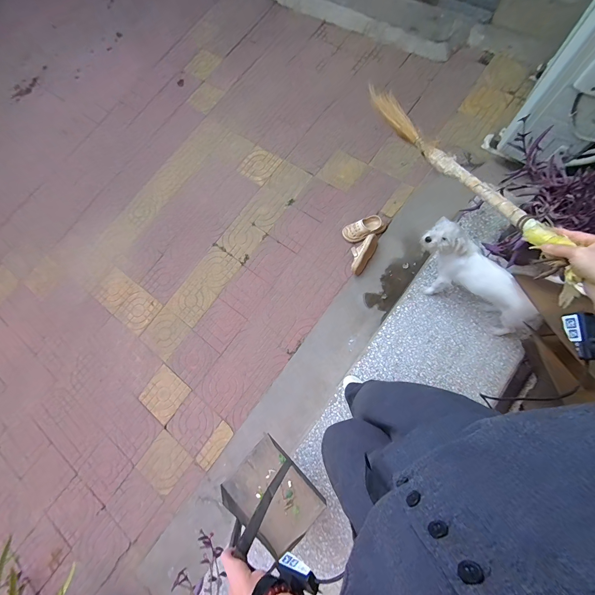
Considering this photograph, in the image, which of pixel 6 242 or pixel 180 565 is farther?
pixel 6 242

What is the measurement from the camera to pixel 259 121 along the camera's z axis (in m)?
1.936

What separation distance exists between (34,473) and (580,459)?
92.62 inches

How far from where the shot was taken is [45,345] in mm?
1753

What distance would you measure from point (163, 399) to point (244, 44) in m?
2.620

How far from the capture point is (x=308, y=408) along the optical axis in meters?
1.413

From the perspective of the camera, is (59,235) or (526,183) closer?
(526,183)

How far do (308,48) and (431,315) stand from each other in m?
2.159

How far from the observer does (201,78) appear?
6.847 feet

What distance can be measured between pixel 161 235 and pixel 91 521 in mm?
1649

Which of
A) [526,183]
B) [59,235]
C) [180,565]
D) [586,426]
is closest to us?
[586,426]

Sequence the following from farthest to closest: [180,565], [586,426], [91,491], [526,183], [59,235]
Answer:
1. [59,235]
2. [91,491]
3. [180,565]
4. [526,183]
5. [586,426]

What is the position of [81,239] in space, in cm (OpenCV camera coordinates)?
(-151.7, -40.5, 189.7)

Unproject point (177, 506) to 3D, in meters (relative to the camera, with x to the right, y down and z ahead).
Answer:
(-0.609, 1.062, 1.378)

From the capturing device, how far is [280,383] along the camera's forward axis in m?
1.466

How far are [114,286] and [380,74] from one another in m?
2.321

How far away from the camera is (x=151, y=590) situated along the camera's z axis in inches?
51.32

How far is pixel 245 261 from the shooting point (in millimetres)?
1694

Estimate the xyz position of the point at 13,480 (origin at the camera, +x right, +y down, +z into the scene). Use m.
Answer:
(-1.638, 1.054, 1.559)

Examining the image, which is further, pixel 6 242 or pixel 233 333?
pixel 6 242

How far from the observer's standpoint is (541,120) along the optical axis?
123.0 cm

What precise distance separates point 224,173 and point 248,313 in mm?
1009

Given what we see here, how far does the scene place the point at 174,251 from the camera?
1.775 metres
